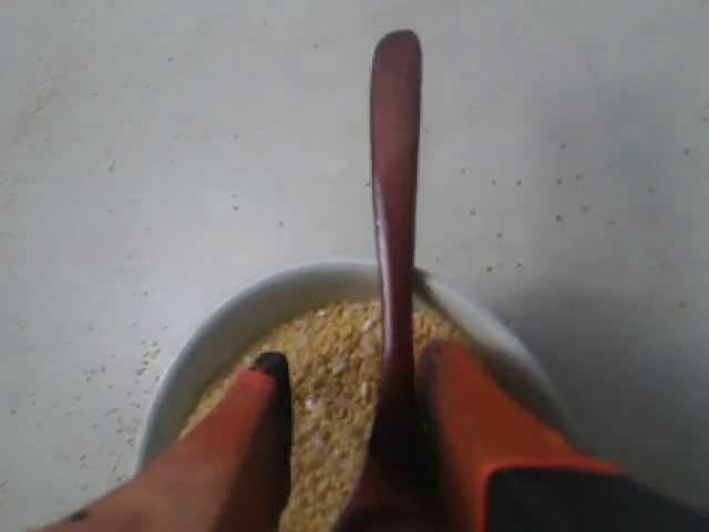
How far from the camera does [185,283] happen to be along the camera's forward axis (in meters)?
0.244

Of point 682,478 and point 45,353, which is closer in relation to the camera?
point 682,478

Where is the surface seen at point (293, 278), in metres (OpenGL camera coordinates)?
(-0.017, -0.010, -0.156)

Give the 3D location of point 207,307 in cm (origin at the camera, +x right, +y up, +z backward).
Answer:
(-6.2, -2.7, -23.4)

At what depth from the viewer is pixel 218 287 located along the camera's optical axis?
23.5cm

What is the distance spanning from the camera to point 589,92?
183 millimetres

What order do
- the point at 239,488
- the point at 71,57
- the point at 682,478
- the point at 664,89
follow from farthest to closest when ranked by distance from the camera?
1. the point at 71,57
2. the point at 664,89
3. the point at 682,478
4. the point at 239,488

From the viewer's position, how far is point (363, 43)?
23.3cm

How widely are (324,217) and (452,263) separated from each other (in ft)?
0.188

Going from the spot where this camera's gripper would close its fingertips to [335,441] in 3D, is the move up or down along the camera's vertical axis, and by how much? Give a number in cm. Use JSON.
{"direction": "down", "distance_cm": 2.0}

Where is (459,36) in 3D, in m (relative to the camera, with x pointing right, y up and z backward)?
(0.041, 0.081, -0.212)

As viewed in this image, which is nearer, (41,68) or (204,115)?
(204,115)

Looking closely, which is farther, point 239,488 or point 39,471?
point 39,471

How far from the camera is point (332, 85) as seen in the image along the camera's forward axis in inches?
9.24

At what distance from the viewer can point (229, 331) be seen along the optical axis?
0.164m

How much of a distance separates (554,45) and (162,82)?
0.641ft

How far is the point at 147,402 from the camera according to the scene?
0.776 ft

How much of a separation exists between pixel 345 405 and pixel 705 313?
10.3 centimetres

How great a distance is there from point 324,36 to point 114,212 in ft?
0.447

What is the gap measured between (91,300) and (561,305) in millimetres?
216

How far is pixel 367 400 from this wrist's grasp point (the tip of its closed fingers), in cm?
3.1

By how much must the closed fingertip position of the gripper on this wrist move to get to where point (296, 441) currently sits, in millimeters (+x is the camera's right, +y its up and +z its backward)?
(-17, -21, -32)

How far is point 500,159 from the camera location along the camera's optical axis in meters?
0.192

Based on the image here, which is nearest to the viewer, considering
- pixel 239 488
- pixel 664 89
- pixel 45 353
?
pixel 239 488

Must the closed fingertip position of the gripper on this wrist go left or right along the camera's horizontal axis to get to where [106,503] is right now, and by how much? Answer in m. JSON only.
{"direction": "left", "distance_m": 0.031}

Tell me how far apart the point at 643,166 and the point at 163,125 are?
0.715 feet

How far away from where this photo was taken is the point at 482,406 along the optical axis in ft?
0.295
